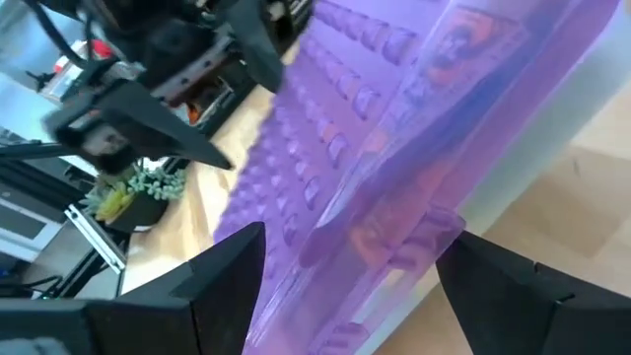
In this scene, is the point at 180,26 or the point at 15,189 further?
the point at 15,189

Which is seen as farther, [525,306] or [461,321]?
[461,321]

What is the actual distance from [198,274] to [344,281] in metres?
0.041

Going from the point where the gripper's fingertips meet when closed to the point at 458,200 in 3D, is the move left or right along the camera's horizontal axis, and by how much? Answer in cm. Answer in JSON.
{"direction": "right", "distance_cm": 2.5}

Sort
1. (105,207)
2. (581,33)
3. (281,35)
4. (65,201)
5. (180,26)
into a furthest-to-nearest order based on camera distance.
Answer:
(65,201) → (105,207) → (281,35) → (180,26) → (581,33)

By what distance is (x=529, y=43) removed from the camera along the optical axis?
0.218ft

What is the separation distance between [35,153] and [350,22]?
23.05 inches

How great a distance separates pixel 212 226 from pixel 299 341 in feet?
0.980

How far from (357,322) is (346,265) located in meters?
0.021

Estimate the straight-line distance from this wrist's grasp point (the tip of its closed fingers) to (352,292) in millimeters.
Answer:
24

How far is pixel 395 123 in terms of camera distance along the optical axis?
3.37 inches

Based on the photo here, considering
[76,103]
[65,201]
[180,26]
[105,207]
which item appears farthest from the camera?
[65,201]

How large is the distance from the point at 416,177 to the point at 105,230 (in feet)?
2.021

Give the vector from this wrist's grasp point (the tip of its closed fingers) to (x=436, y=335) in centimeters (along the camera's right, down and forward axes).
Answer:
(4.6, 5.6, 4.0)

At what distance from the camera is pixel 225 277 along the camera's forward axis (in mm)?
72

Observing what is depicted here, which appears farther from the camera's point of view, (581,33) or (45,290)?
(45,290)

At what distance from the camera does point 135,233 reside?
577mm

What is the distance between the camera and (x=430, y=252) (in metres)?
0.085

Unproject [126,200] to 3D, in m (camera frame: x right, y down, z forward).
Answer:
(-0.291, 0.034, 0.484)

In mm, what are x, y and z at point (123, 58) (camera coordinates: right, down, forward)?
(-125, -78, 205)

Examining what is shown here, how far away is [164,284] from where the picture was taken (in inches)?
2.50

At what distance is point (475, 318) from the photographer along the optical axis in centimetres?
8.1

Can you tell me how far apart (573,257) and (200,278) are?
0.147m

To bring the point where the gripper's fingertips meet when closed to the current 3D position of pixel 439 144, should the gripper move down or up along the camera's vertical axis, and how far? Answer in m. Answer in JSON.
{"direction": "up", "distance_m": 0.027}

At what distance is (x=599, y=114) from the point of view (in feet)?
0.511

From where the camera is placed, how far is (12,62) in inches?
117.69

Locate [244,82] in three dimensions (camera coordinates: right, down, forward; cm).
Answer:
(-13.5, -17.8, 58.8)
